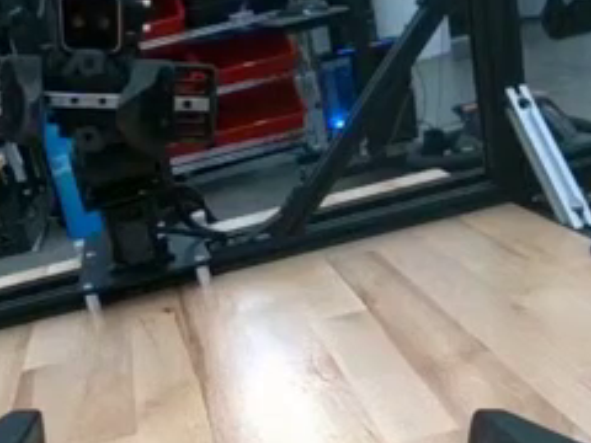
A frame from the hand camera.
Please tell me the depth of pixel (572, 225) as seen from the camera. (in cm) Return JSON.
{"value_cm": 72.1}
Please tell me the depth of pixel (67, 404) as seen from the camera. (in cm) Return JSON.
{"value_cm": 55.1}
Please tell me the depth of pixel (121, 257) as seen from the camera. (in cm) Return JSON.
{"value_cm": 74.9}
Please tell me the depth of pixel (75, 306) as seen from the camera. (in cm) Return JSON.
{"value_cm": 74.2}
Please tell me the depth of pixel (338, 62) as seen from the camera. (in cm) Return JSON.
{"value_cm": 365.8}
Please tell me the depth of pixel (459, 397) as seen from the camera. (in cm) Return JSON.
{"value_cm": 47.8}
